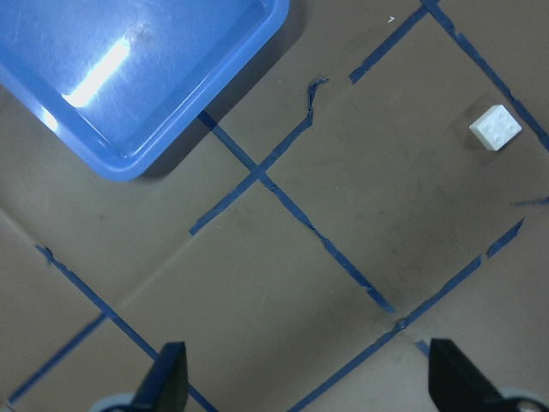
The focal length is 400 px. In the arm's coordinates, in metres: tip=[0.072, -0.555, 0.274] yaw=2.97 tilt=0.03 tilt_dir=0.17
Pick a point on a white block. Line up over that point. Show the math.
White block: pixel (496, 126)
Going straight down, the gripper lands at: (295, 227)
Offset right in the picture ≈ 0.196 m
Offset up in the picture ≈ 0.103 m
Picture right, in the arm's axes = (cos(yaw), sin(yaw)) = (cos(2.97), sin(2.97)) = (-0.985, 0.171)
Picture up, in the arm's axes = (-sin(yaw), cos(yaw)) = (-0.171, -0.985)
Move = offset right · picture right + offset up · picture up = 0.196 · (-0.985, 0.171) + 0.103 · (-0.171, -0.985) = (-0.211, -0.068) m
Target = tip + move = (0.072, -0.555) + (-0.211, -0.068) = (-0.139, -0.623) m
Distance to move = √((-0.211)² + (-0.068)²) = 0.222 m
Lined up before the move (within 0.02 m)? 0.222 ≥ 0.02, so no
